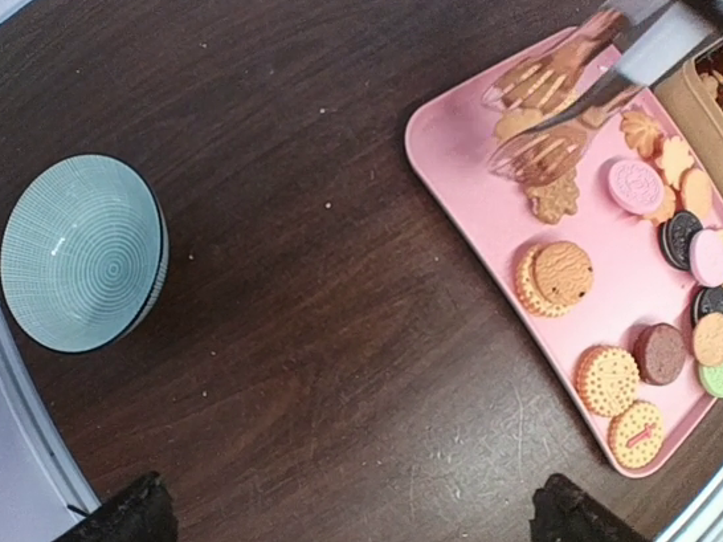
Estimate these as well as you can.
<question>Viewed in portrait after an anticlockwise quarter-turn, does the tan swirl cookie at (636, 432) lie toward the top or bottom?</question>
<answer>top</answer>
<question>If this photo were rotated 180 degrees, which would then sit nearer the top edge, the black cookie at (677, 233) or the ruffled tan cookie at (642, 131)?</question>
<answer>the black cookie</answer>
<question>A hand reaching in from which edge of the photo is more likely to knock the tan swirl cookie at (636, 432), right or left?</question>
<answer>right</answer>
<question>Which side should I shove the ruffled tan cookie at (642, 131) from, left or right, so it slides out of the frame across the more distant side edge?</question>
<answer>right</answer>
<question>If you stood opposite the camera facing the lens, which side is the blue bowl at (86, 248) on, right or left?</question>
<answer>right</answer>
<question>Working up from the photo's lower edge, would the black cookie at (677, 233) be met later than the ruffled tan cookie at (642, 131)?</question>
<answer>no</answer>
